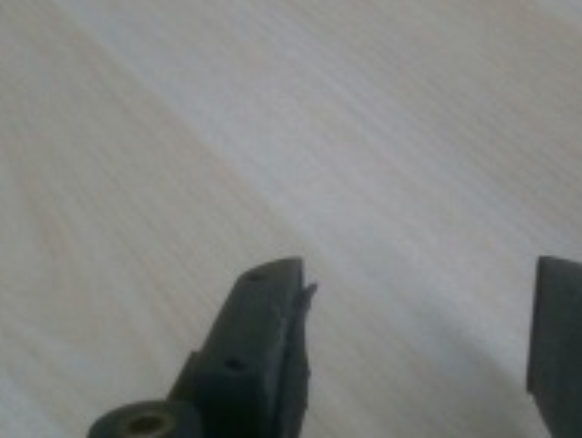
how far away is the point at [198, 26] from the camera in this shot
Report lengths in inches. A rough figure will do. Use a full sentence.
The camera is separated from the point at [198, 26] by 7 in.
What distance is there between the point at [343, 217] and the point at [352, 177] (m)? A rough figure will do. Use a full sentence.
In the real scene, the point at [343, 217] and the point at [352, 177] are separated by 0.01 m, point to point.
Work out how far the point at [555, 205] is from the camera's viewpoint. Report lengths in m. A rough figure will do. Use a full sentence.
Measured from the camera, the point at [555, 205] is 0.14 m away.
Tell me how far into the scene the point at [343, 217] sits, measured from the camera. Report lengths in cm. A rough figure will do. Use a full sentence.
The point at [343, 217] lies at roughly 14 cm from the camera.
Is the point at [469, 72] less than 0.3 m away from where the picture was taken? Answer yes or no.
yes
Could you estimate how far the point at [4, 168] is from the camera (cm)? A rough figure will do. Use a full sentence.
The distance between the lens and the point at [4, 168] is 17 cm.
